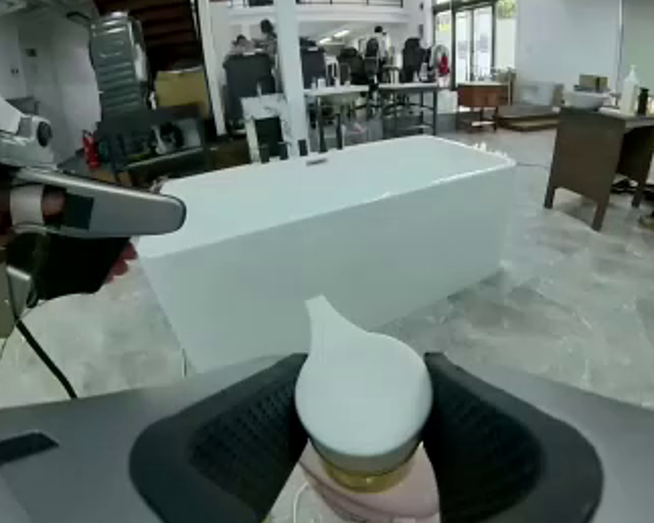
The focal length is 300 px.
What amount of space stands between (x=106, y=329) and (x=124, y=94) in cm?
282.6

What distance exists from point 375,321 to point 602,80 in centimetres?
594.7

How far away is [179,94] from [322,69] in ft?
5.59

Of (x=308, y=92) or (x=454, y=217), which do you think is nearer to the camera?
(x=454, y=217)

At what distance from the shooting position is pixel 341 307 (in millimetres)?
1107

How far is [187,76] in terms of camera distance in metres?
2.88

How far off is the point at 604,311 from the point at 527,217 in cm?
91.4

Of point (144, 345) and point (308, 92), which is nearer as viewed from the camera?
point (144, 345)

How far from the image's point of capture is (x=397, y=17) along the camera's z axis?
6.93 metres

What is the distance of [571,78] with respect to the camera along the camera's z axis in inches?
155.44

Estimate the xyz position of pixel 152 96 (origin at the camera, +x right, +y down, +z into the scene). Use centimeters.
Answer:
(-190.0, -165.2, 276.6)

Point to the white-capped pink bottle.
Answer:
[363, 404]

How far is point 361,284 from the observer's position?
1.09 m

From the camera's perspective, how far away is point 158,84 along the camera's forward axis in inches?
108.70

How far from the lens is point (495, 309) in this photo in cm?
120.4

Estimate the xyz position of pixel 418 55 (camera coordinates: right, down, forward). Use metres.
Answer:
(1.266, -2.936, 3.632)

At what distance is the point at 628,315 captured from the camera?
0.98m

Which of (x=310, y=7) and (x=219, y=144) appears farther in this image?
(x=310, y=7)
